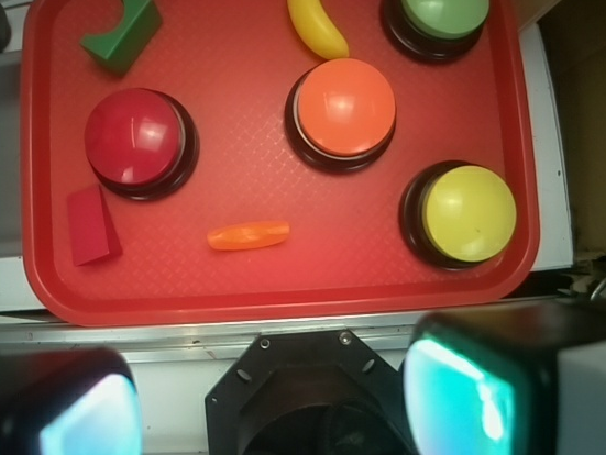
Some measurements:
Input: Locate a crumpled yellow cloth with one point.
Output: I'd need a view that shows the crumpled yellow cloth, and this one doesn't.
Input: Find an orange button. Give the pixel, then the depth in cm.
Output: (342, 109), 25.9 cm
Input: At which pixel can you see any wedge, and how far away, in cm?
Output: (95, 229), 25.9 cm
